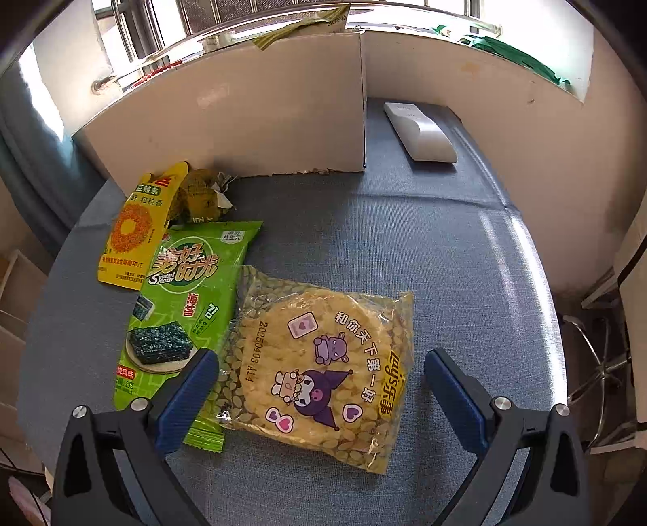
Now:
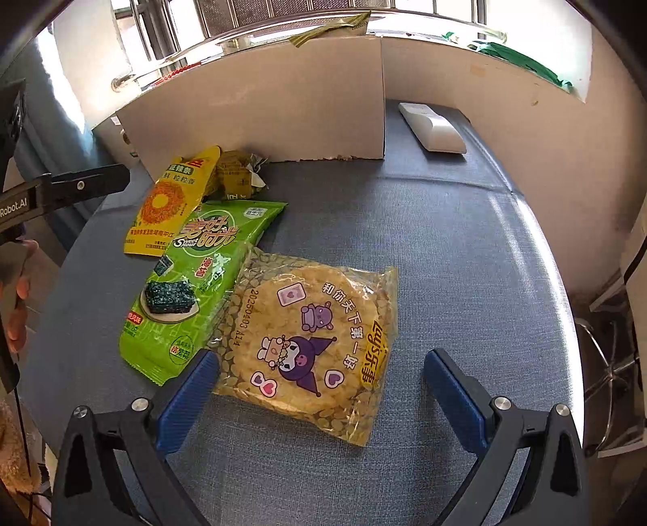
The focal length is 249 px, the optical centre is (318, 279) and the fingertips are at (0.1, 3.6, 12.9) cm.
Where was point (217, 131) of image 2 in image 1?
[190, 141]
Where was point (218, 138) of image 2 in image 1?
[186, 152]
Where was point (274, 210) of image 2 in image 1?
[253, 231]
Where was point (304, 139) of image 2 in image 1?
[279, 151]
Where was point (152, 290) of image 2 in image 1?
[137, 338]
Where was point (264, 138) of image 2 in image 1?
[237, 150]
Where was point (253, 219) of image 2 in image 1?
[232, 244]
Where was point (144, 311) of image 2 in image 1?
[134, 363]
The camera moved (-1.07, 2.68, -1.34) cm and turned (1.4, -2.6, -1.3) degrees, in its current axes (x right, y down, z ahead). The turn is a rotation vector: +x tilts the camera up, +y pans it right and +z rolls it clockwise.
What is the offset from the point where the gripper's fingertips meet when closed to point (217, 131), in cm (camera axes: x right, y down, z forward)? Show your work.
Same point in image 1: (190, 141)
Lens distortion: too large to triangulate
Depth ~ 19.8 cm
Right of the camera ~ -9.9 cm
Down from the camera ~ -14.5 cm
From the fingertips = (right, down, depth) - fingertips = (-9.9, -14.5, 19.8) - (0.1, 3.6, 12.9) = (-10.0, -18.1, 6.9) cm
Between the fingers? no
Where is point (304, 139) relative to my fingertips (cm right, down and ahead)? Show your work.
Same point in image 1: (279, 151)
Lens distortion: too large to triangulate
Depth ~ 20.3 cm
Right of the camera ~ -1.3 cm
Down from the camera ~ -12.8 cm
From the fingertips = (right, down, depth) - fingertips = (-1.3, -12.8, 20.3) - (0.1, 3.6, 12.9) = (-1.4, -16.4, 7.4) cm
Between the fingers? no
